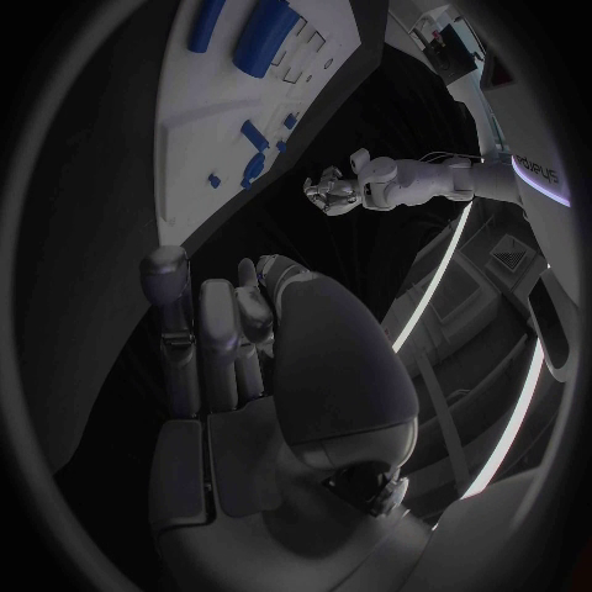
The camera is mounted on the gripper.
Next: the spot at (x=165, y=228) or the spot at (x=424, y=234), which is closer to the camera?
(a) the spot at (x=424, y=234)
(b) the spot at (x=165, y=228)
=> (b) the spot at (x=165, y=228)
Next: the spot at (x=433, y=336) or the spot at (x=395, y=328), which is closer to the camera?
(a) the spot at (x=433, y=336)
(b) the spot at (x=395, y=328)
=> (a) the spot at (x=433, y=336)
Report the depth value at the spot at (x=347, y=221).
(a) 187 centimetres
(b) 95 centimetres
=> (b) 95 centimetres
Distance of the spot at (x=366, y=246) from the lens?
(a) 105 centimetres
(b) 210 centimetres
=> (a) 105 centimetres
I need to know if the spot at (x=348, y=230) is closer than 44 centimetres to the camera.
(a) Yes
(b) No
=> (b) No
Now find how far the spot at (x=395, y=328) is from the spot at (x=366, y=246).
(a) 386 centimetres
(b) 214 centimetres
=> (b) 214 centimetres
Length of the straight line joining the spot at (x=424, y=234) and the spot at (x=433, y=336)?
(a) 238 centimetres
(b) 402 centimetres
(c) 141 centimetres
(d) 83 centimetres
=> (c) 141 centimetres
